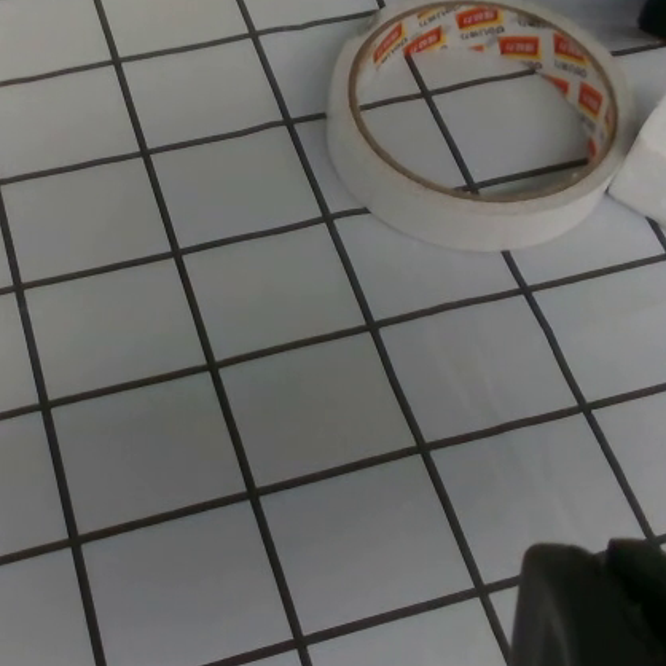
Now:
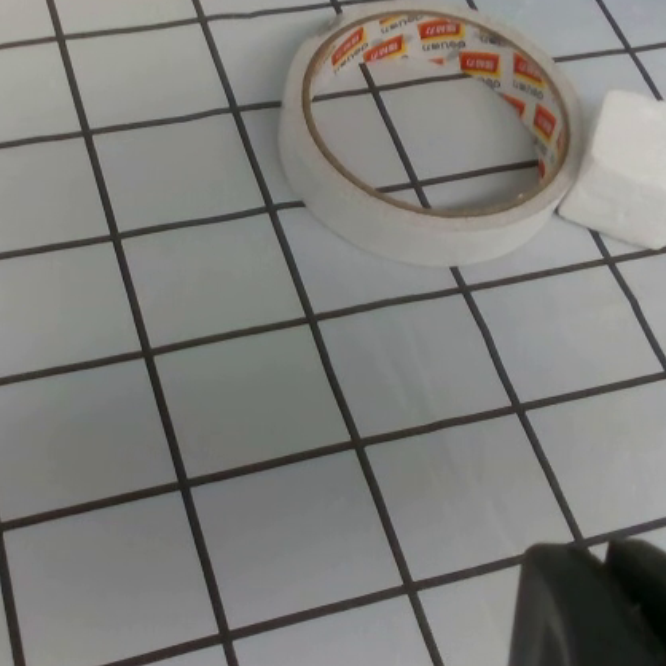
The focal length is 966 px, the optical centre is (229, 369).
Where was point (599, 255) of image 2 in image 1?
[661, 249]
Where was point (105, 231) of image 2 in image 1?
[167, 248]
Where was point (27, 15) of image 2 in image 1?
[84, 41]
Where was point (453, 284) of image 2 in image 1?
[512, 282]
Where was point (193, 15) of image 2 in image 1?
[244, 30]
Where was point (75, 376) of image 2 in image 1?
[144, 391]
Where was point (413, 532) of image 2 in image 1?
[482, 535]
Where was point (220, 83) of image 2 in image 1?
[273, 95]
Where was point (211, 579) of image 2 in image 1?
[283, 585]
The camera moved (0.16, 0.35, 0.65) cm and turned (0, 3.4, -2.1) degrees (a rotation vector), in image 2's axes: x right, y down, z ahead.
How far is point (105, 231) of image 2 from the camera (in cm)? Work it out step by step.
Same point in image 1: (167, 248)
Lens distortion: small
Without the rotation = (167, 248) rotated by (0, -3.4, 2.1) degrees = (114, 244)
Parallax in y = 244 - 231 = 13 px
Pixels from centre = 244 - 369 = -125 px
Depth = (focal length × move down - pixels from centre × move ahead) / parallax = (966 × 0.35 - (-125) × 0.65) / 13 = (338.1 - (-81.25)) / 13 = 419.35 / 13 = 32.3 cm
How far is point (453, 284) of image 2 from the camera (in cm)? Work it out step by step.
Same point in image 1: (512, 282)
Lens distortion: small
Without the rotation = (512, 282) rotated by (0, -3.4, 2.1) degrees = (454, 293)
Parallax in y = 293 - 284 = 9 px, too small to triangulate
Depth ≈ 32.3 cm
